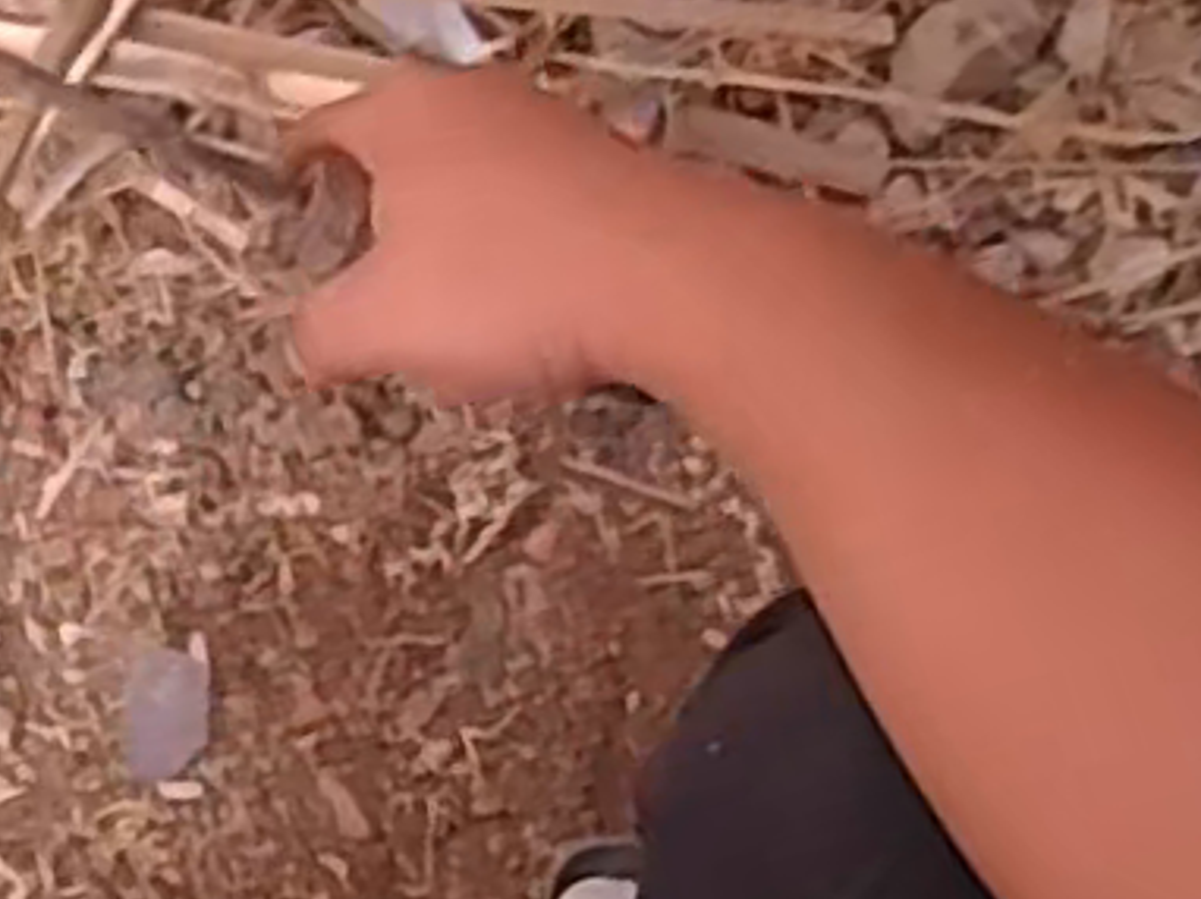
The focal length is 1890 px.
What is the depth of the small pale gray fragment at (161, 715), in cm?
86.5
